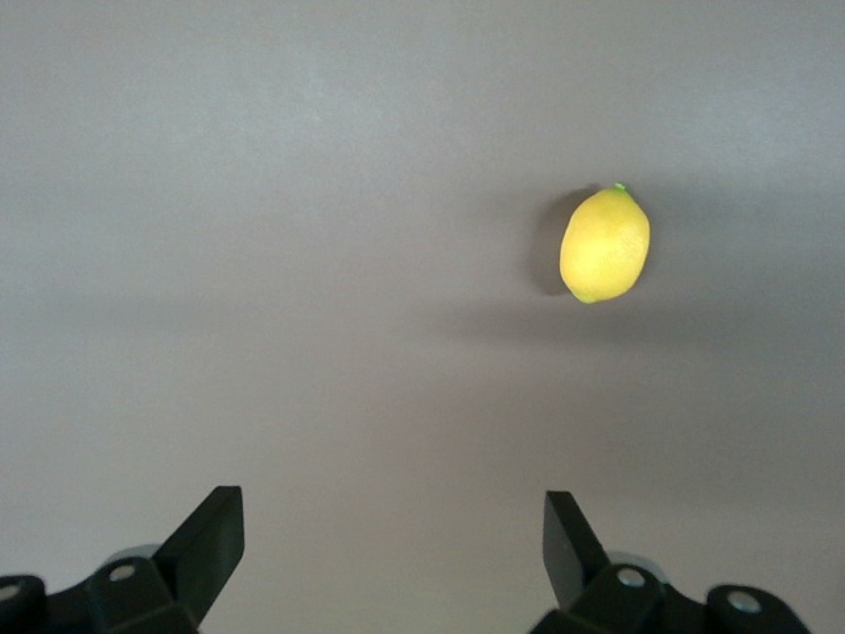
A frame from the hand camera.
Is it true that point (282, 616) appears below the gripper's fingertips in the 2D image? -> Yes.
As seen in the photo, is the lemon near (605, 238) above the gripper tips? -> Yes.
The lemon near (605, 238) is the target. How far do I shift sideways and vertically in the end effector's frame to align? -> Right by 14.0 centimetres and up by 10.5 centimetres.
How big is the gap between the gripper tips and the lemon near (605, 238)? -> 27.9 centimetres.
